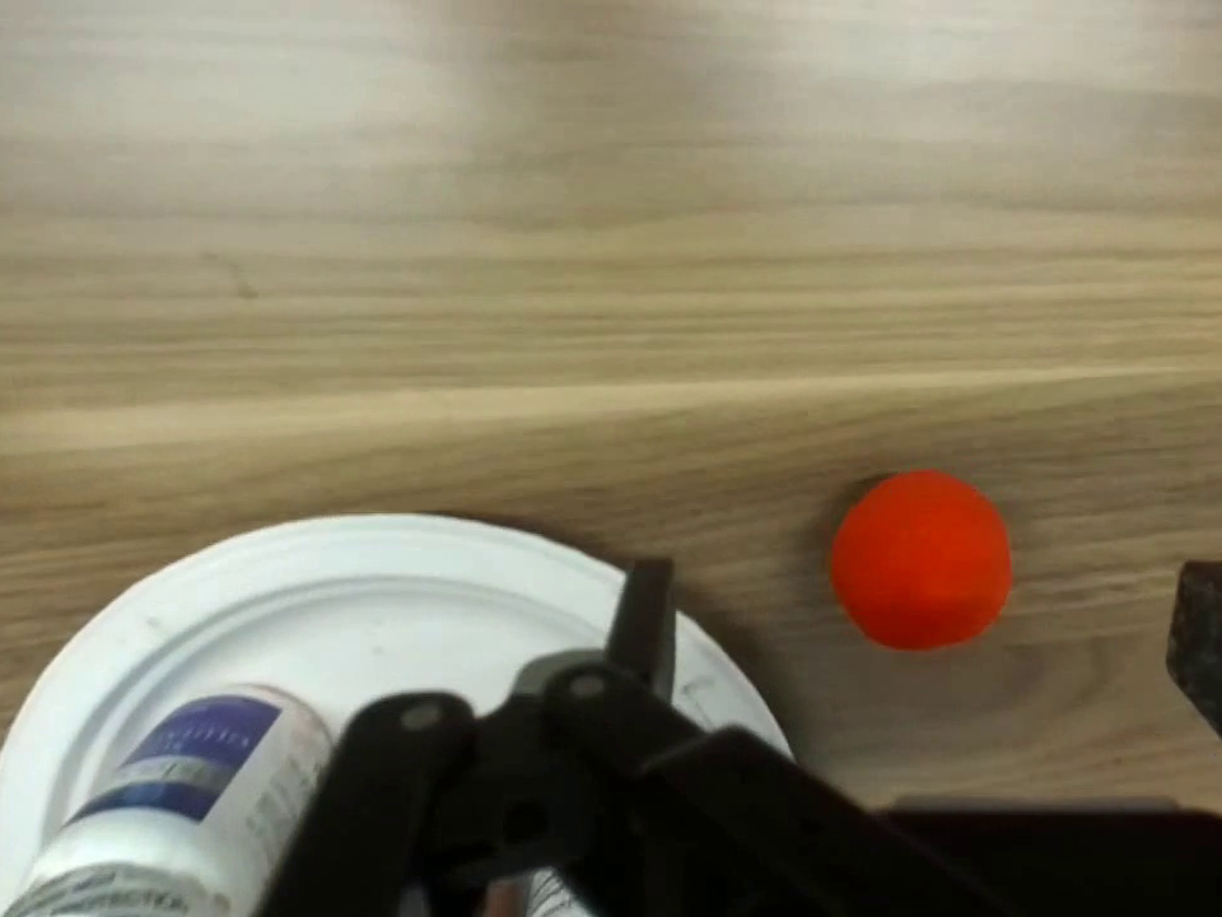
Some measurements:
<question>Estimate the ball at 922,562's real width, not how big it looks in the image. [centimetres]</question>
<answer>about 4.4 cm</answer>
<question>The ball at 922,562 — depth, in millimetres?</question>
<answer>about 214 mm</answer>
